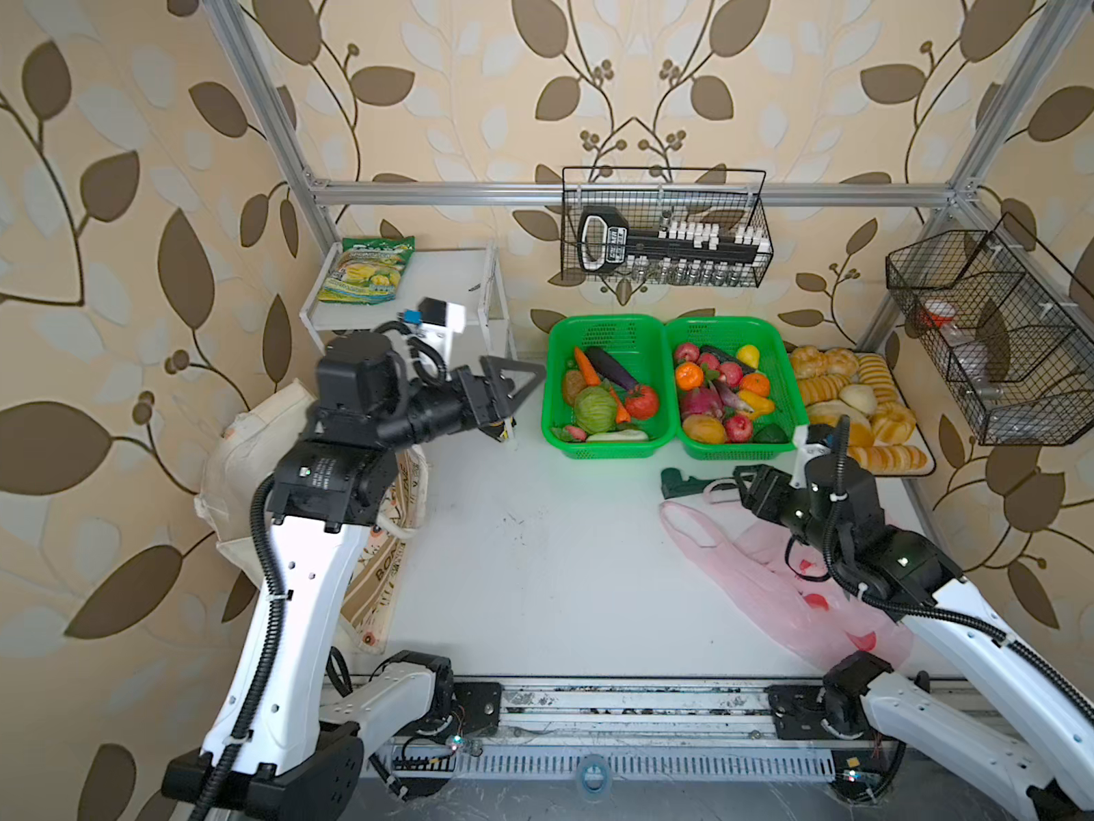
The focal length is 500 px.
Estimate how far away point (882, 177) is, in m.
0.92
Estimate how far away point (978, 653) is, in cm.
45.3
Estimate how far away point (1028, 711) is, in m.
0.43
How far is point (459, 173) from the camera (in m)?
0.91
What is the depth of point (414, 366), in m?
0.53
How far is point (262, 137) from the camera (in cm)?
84.4
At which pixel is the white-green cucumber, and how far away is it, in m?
(625, 436), 1.037 m
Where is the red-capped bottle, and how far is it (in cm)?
(936, 314), 82.3 cm
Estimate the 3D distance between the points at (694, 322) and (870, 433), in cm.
43.9
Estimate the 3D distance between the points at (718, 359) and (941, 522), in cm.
54.8
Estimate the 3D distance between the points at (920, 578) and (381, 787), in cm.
73.7
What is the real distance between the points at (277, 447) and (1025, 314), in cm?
116.2
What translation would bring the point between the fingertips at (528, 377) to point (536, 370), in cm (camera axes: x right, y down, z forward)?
1.4, -0.5, -4.2
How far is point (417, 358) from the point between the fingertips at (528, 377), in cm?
13.0
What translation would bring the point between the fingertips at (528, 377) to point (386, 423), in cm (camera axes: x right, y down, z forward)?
-12.0, 5.1, -11.7
